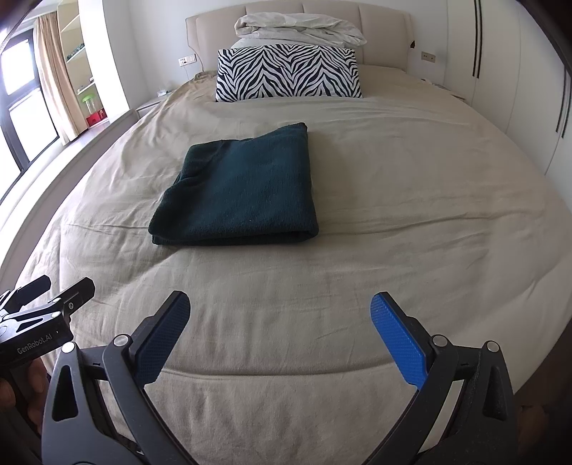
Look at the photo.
Question: Work out how far point (158, 394) is from the bed at (393, 200). Use inches.
Answer: Approximately 18.2 in

Question: which one closer to camera, the bed at (393, 200) or point (158, 394)?
Answer: Point (158, 394)

Question: What is the distance between the camera and point (267, 52)? Use inches.
Answer: Approximately 26.6 in

